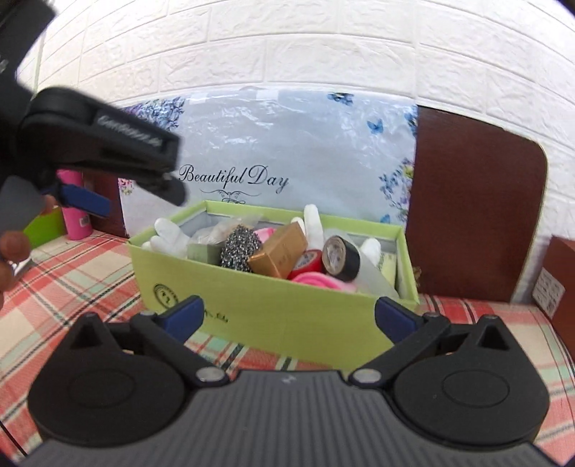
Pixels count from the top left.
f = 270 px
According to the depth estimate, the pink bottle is 43.9 cm from the camera.
